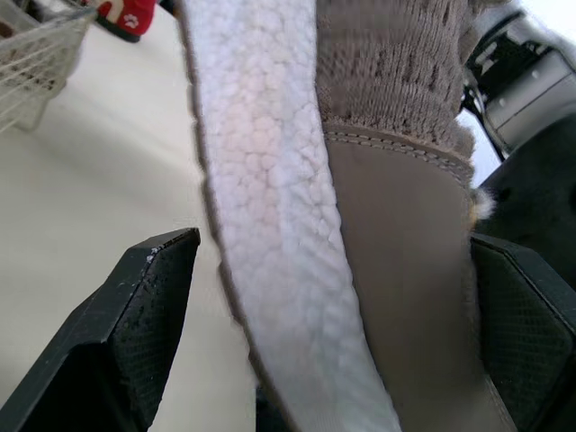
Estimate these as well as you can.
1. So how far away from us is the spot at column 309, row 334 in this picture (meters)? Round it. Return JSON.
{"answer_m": 0.07}
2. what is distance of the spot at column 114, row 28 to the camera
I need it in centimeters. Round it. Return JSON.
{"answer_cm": 46}
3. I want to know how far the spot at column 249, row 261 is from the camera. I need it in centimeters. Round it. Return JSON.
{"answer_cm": 7}
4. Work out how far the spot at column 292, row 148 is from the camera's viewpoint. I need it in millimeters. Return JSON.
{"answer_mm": 75}
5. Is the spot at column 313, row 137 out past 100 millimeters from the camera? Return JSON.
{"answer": false}
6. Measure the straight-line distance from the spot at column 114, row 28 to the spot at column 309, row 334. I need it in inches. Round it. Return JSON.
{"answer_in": 21}
